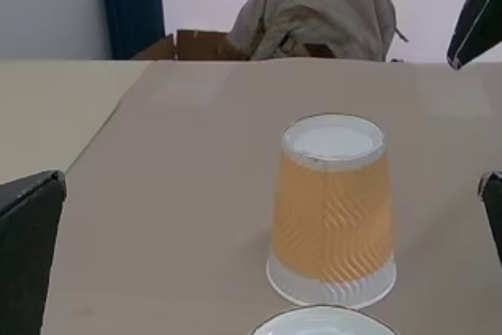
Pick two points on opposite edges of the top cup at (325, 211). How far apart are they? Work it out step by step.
Physical size ≈ 5.7 cm
Opposite edges: (275, 211), (391, 211)
Size in the image = 391 - 275 = 116 px
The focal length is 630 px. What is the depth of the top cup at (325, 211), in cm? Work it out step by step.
Distance from the camera = focal length * physical size / size in the image = 630 * 5.7 / 116 = 31.0 cm
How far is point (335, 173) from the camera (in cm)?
29.1
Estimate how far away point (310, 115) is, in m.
0.523
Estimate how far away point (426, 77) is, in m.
0.571
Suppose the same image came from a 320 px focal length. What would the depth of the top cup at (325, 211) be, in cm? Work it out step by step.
Distance from the camera = focal length * physical size / size in the image = 320 * 5.7 / 116 = 15.7 cm
